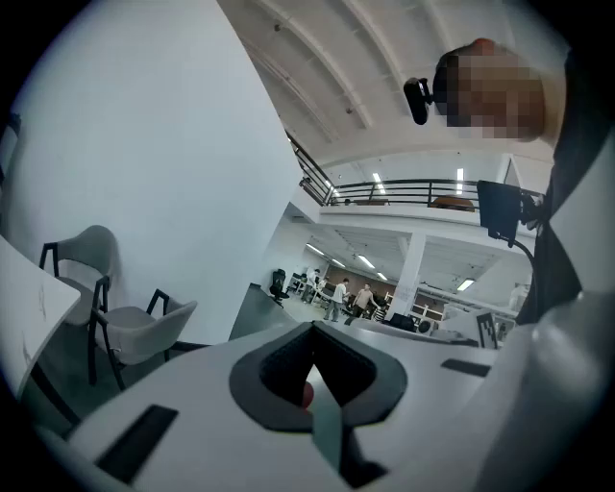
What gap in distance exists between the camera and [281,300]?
14.741 feet

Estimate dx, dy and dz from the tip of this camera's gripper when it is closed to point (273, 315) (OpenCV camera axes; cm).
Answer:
(-79.4, 144.7, 283.9)

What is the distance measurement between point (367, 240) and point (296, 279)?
3.183 m

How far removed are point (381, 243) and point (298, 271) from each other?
3.373m

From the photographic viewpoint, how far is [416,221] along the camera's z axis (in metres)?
2.011

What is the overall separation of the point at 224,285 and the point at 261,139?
4.411ft

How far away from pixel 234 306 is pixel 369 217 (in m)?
2.617

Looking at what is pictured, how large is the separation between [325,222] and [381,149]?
3013 mm

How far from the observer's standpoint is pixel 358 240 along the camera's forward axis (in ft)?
13.858

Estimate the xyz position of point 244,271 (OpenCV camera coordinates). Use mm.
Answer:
(-582, 216, 1228)

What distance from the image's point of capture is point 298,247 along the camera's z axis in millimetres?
5204

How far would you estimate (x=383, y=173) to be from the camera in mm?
4782

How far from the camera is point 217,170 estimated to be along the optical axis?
92.4 cm

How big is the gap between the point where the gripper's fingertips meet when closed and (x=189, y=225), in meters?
1.177

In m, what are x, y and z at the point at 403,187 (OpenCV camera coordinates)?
(2.239, -1.427, 2.946)

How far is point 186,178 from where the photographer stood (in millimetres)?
787

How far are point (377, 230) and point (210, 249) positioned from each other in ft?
8.429

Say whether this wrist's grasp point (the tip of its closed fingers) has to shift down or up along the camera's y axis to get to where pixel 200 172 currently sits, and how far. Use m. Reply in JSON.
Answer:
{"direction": "up", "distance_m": 0.606}

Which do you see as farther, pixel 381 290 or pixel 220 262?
pixel 381 290

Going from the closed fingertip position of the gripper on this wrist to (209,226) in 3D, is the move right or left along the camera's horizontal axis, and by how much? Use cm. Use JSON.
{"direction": "left", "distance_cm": 77.1}

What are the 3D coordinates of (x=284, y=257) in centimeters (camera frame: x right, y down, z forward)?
(-83.2, 32.8, 488.9)

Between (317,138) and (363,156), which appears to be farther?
(317,138)

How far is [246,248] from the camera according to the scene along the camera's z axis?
120.8 centimetres

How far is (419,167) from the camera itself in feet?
12.479

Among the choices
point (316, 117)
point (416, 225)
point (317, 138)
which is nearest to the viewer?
point (416, 225)

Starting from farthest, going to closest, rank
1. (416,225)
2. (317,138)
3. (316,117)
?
(317,138) > (316,117) > (416,225)

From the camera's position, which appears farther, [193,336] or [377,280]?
[377,280]
